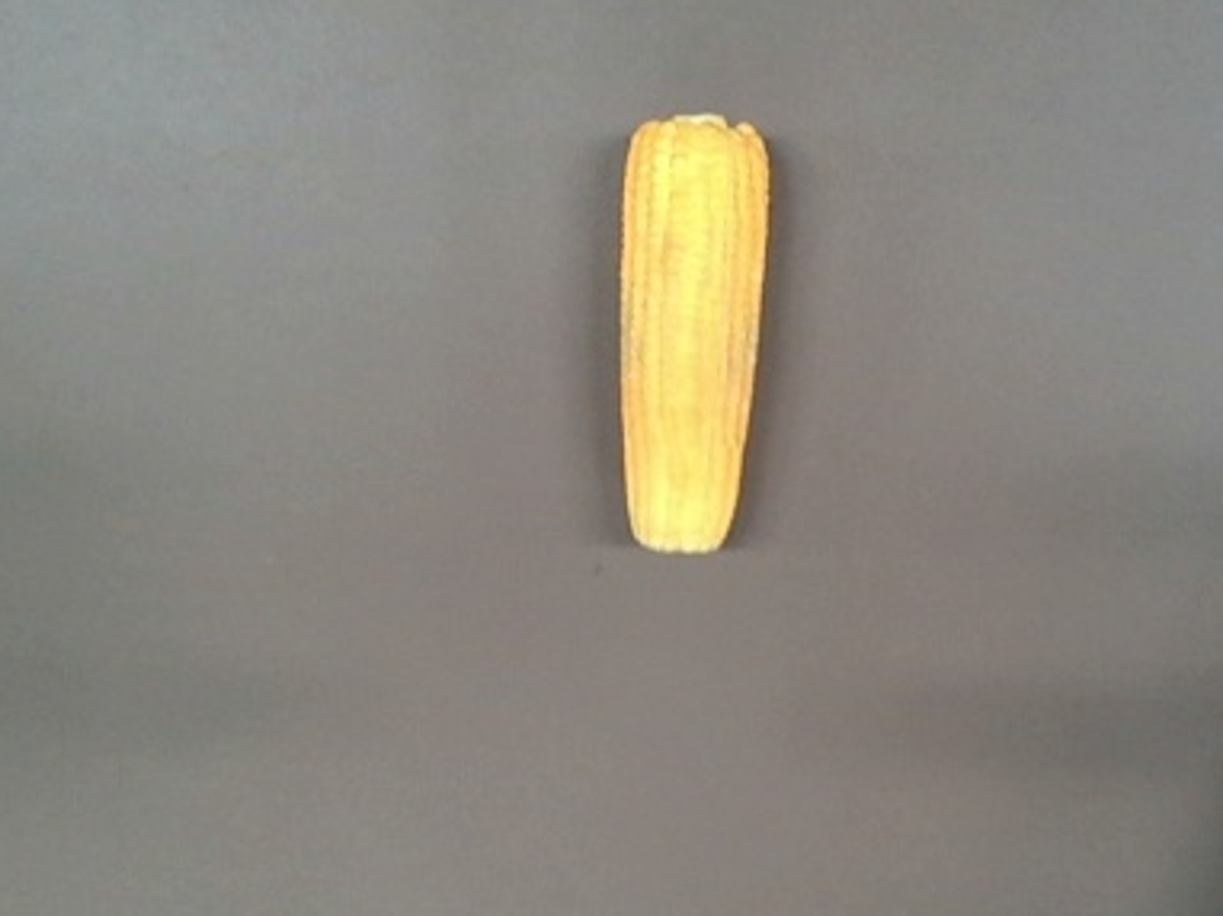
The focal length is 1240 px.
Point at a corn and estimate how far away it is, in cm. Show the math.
Position in the image: (693, 254)
Endpoints: (678, 552), (700, 117)
Span in the image = sqrt((700 - 678)**2 + (552 - 117)**2) = 436 px
Actual span ~ 15.3 cm
Depth = focal length * actual span / span in the image = 1240 * 15.3 / 436 = 43.5 cm
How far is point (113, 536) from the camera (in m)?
0.508
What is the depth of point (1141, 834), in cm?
52.7
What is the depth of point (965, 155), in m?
0.452
